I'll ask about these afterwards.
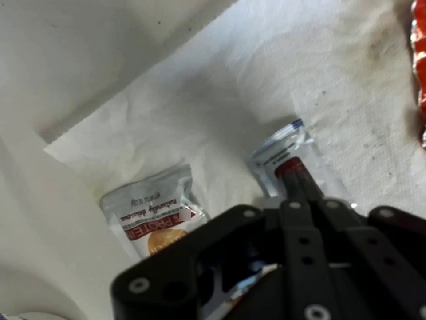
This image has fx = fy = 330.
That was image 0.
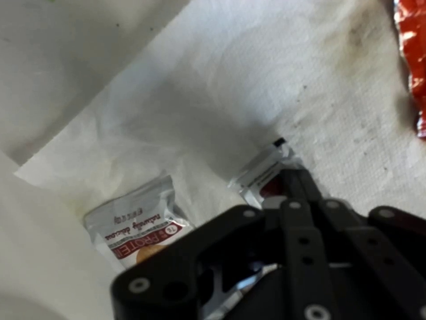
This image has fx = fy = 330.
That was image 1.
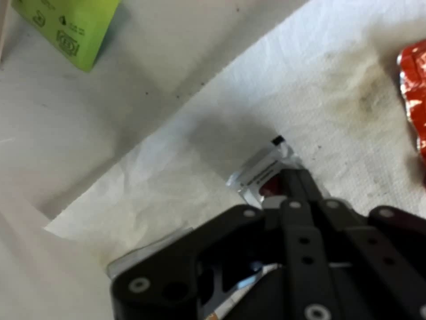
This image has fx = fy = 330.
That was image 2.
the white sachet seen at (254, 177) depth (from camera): 17.0 centimeters
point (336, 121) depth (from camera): 15.4 centimeters
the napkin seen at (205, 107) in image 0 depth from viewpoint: 18.1 centimeters
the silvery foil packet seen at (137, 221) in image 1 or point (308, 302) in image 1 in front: point (308, 302) in image 1
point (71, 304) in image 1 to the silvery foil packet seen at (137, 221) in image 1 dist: 11.1 centimeters
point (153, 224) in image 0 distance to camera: 20.5 centimeters
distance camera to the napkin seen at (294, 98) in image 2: 15.4 centimeters
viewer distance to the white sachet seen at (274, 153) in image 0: 17.4 centimeters
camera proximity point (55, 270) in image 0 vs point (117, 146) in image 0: point (117, 146) in image 0
